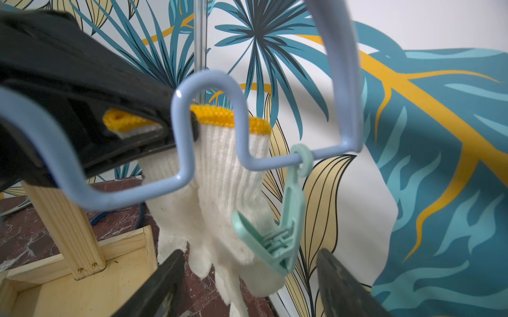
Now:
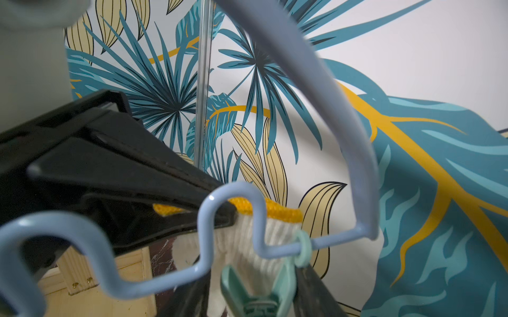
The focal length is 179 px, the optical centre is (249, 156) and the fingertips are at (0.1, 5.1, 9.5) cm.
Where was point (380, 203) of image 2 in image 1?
[394, 171]
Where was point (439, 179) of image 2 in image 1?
[464, 138]
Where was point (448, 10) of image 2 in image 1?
out of view
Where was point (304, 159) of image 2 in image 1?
[309, 133]
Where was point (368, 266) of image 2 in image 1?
[380, 240]
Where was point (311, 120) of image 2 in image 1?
[315, 89]
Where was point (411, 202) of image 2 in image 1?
[431, 167]
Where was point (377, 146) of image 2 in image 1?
[391, 110]
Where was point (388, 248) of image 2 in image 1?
[402, 220]
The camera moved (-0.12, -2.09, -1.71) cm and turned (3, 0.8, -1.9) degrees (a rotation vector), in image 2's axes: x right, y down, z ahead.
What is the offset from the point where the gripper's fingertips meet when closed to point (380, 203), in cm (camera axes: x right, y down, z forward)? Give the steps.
Match in image 1: (394, 171)
Lens distortion: small, but non-square pixels can throw off triangulation
Depth ~ 21.9 cm
Right of the camera ~ 16.0 cm
Down from the camera ~ 5.4 cm
Offset = (right, down, depth) - fingertips = (16.0, 5.4, 21.9) - (0.1, 5.1, 9.5) = (15.9, 0.3, 12.4) cm
Is that point where the fingertips would close? no
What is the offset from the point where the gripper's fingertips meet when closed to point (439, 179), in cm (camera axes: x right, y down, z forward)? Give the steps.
Match in image 1: (464, 138)
Lens distortion: small, but non-square pixels can throw off triangulation
Depth ~ 17.6 cm
Right of the camera = (x - centre x) * depth / focal length = (439 - 249) * 17.6 / 179 = 18.7 cm
Down from the camera = (y - centre y) * depth / focal length = (179 - 156) * 17.6 / 179 = 2.3 cm
Offset = (right, down, depth) - fingertips = (18.7, 2.3, 17.6) - (0.1, 5.1, 9.5) = (18.6, -2.8, 8.1) cm
Is that point where the fingertips would close? no
